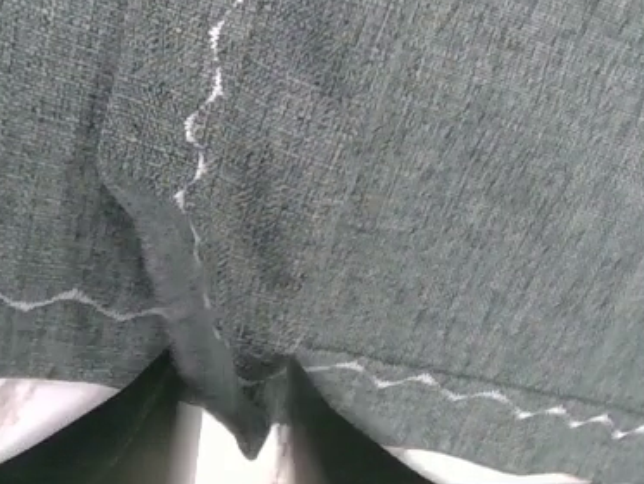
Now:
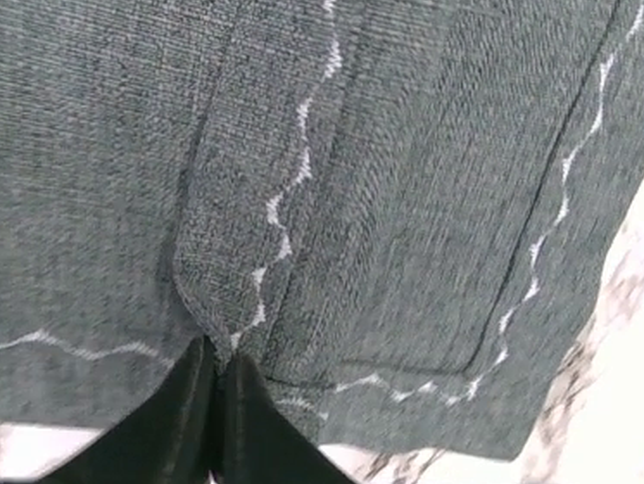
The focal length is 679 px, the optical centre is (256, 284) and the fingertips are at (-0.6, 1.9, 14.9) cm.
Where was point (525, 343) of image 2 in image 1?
out of view
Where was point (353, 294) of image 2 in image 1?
[596, 339]
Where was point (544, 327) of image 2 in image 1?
out of view
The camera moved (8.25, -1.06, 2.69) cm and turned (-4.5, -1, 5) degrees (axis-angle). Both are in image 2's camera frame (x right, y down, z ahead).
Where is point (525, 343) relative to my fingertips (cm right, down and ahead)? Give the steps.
In image 1: out of view, so can't triangulate
Estimated depth ≈ 18.7 cm
Right of the camera = (x - centre x) · depth / focal length = (525 - 256) · 18.7 / 679 = 7.4 cm
Down from the camera = (y - centre y) · depth / focal length = (343 - 284) · 18.7 / 679 = 1.6 cm
Offset = (right, down, depth) - fingertips = (7.4, 1.6, 18.7) - (-0.6, 1.9, 14.9) = (8.0, -0.3, 3.8) cm
If I closed now, would that point be between the fingertips? no
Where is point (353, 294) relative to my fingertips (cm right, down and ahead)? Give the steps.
In image 1: (596, 339)
Lens distortion: small
With the camera's turn undone = (596, 339) rotated by (4.5, 1, -5) degrees = (612, 255)
Shift in x = 612 - 353 = 259 px
Pixels from centre = 612 - 256 = 356 px
Depth = (focal length · move right - pixels from centre · move ahead) / shift = (679 · 8.25 - 356 · 2.69) / 259 = (5601.75 - 957.64) / 259 = 4644.11 / 259 = 17.9 cm
Right of the camera = (x - centre x) · depth / focal length = (353 - 256) · 17.9 / 679 = 2.6 cm
Down from the camera = (y - centre y) · depth / focal length = (294 - 284) · 17.9 / 679 = 0.3 cm
Offset = (right, down, depth) - fingertips = (2.6, 0.3, 17.9) - (-0.6, 1.9, 14.9) = (3.2, -1.6, 3.0) cm
If I closed now, would that point be between the fingertips? no
